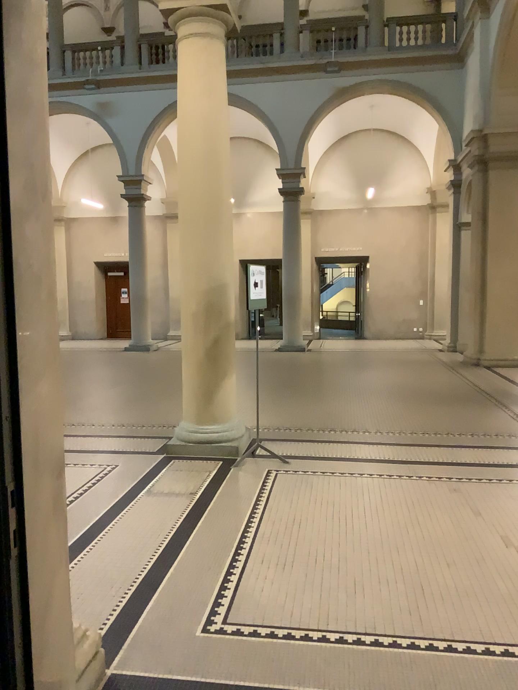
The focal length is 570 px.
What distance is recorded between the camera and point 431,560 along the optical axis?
331 centimetres

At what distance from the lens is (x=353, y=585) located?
3035 millimetres

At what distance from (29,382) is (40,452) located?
1.05 feet

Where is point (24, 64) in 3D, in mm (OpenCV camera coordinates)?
(-557, -651, 1365)

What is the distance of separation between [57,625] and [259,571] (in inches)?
63.9

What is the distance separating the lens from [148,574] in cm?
318

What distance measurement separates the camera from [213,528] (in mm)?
3785

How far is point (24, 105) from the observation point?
1374mm

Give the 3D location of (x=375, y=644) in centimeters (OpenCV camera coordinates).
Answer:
(52, 136, 253)

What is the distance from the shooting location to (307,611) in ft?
9.13

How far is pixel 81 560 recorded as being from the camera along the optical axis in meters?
3.36

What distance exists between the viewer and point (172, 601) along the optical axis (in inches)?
114

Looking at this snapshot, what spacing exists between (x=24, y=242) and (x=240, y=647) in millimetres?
1991

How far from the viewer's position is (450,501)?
4.20 m

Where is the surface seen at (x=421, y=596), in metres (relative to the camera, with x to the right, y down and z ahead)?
(0.83, 1.32, 2.93)

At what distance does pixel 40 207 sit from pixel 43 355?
410mm
